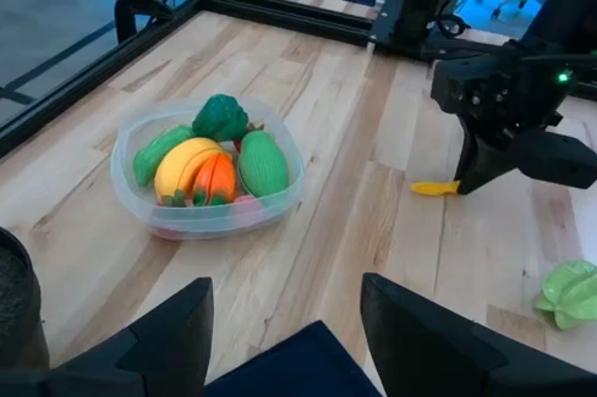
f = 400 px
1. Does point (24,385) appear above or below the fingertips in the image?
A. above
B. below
B.
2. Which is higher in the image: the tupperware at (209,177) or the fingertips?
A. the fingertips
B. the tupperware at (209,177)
B.
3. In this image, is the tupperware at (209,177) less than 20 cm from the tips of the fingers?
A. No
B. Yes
A.
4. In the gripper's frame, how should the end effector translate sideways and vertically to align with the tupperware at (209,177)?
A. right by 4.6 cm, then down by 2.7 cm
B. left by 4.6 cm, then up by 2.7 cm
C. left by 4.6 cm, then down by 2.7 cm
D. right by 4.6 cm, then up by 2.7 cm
C.
